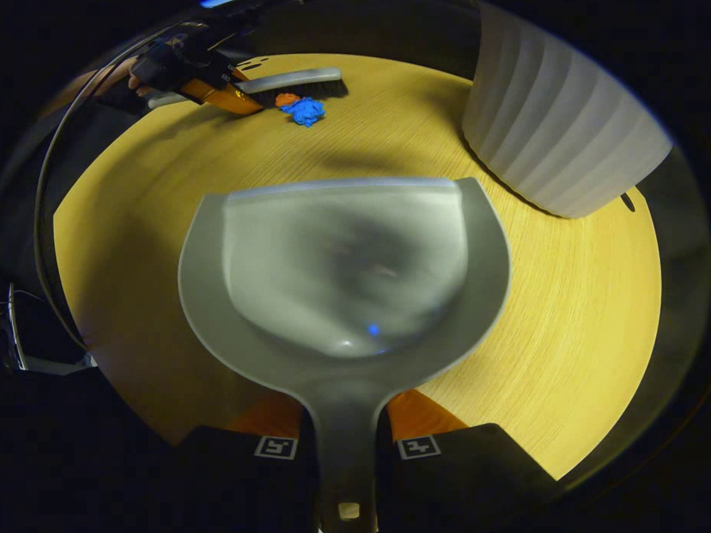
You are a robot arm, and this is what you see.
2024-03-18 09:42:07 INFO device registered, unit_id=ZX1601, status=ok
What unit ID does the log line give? The unit ID in the log line is ZX1601.
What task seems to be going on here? Crumpled bits seem to be getting swept up with a brush and dustpan.
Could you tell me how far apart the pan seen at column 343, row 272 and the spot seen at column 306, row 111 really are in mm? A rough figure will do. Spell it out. one hundred ninety-five millimetres
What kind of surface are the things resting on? A yellowish wood-grain tabletop.
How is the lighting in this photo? The tabletop is fairly well lit, but the edges of the photo are very dark.
